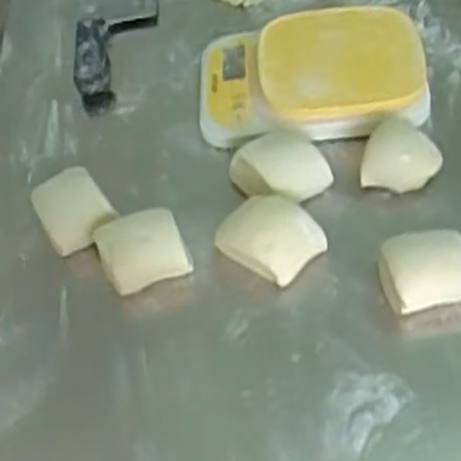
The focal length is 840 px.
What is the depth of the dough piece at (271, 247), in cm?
63.4
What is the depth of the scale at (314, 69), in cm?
75.6
